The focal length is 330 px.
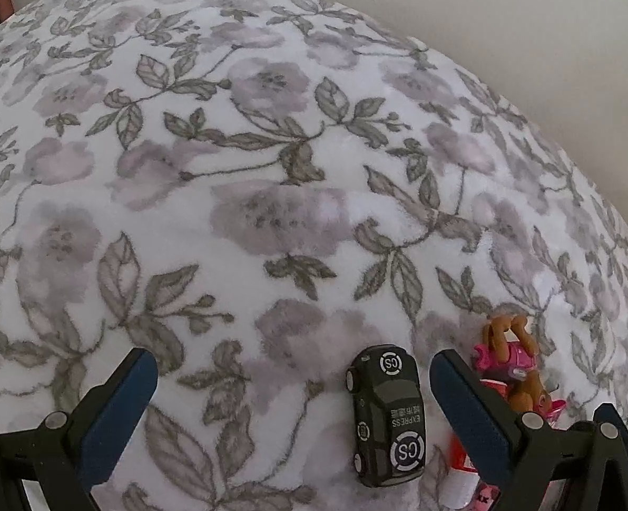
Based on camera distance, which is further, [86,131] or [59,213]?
[86,131]

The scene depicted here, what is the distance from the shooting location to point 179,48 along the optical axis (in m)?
0.22

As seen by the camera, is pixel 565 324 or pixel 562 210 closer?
pixel 565 324

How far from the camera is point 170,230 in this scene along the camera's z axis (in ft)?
0.51

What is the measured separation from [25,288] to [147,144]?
11.7cm

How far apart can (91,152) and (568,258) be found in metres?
0.38

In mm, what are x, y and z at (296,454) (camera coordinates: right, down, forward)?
(-7, 95, 133)

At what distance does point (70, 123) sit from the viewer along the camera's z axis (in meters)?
0.17

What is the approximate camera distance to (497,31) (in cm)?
25.6

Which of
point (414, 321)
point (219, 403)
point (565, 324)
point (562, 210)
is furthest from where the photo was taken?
point (562, 210)

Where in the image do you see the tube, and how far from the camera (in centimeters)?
[462,477], 13.0 centimeters

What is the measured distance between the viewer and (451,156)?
8.79 inches

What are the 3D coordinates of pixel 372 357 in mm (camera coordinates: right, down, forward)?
(28, 47, 145)

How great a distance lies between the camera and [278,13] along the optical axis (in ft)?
0.86

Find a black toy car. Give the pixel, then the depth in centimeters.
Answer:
[385, 416], 12.5 centimeters

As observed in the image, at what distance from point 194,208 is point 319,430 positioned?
12.8 centimetres

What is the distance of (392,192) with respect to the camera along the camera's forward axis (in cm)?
19.8

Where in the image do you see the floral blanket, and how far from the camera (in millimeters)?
(241, 161), 185 millimeters

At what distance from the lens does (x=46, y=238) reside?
0.458ft

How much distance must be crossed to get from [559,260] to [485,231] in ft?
0.31
